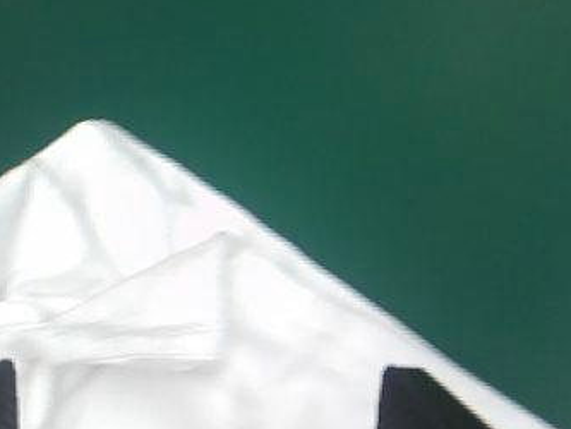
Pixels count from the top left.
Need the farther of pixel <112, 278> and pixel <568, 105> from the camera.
Pixel <112, 278> is further.

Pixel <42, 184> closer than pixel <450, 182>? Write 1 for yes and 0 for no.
0

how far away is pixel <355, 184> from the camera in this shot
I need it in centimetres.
Estimated at 31.4 cm.

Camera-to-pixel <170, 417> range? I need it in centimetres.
Looks like 30.6 cm.

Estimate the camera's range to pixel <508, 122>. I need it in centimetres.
I'd say 29.8 cm.

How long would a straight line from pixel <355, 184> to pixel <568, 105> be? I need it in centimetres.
Straight line: 7.4 cm.

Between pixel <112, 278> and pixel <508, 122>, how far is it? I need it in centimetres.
Close to 16.0 cm.

